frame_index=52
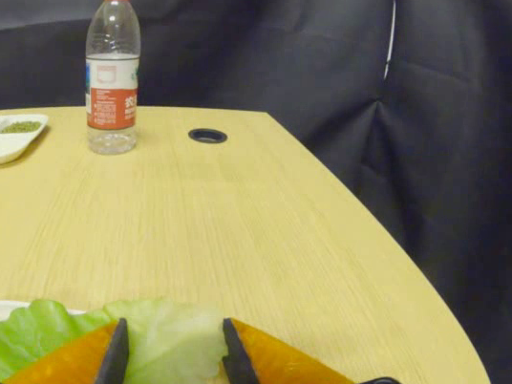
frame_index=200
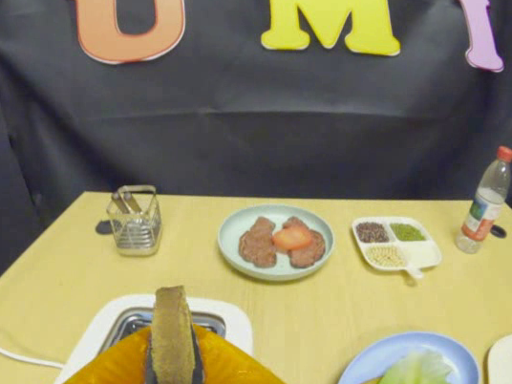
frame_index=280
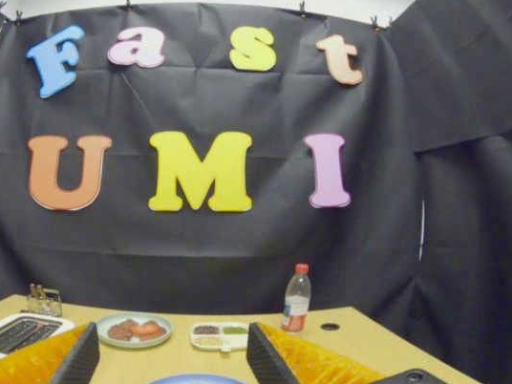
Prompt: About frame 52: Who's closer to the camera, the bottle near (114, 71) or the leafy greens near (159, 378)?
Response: The leafy greens.

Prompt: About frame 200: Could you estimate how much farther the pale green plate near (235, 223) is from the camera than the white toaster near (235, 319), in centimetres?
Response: About 36.4 centimetres.

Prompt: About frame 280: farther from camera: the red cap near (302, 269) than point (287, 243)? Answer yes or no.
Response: No.

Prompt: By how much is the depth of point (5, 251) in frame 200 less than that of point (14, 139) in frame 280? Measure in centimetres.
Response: 20.2 centimetres.

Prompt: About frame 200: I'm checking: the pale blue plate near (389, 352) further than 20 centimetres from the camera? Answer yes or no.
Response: Yes.

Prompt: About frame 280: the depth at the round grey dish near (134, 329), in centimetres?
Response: About 64.5 centimetres.

